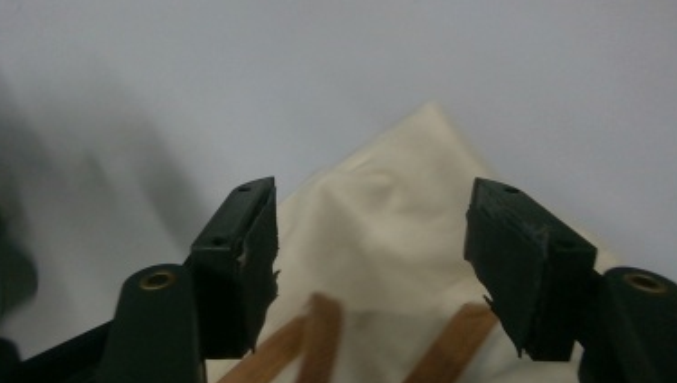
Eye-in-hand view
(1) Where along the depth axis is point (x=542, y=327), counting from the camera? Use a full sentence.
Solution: From the viewpoint of this photo, point (x=542, y=327) is 0.071 meters away.
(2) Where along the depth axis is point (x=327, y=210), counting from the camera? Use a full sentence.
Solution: From the viewpoint of this photo, point (x=327, y=210) is 0.179 meters away.
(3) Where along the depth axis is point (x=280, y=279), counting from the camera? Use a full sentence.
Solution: From the viewpoint of this photo, point (x=280, y=279) is 0.169 meters away.
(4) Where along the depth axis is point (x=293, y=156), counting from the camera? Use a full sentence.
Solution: From the viewpoint of this photo, point (x=293, y=156) is 0.196 meters away.
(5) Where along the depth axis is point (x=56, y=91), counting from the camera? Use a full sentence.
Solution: From the viewpoint of this photo, point (x=56, y=91) is 0.236 meters away.
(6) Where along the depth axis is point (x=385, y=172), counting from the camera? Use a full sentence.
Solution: From the viewpoint of this photo, point (x=385, y=172) is 0.186 meters away.
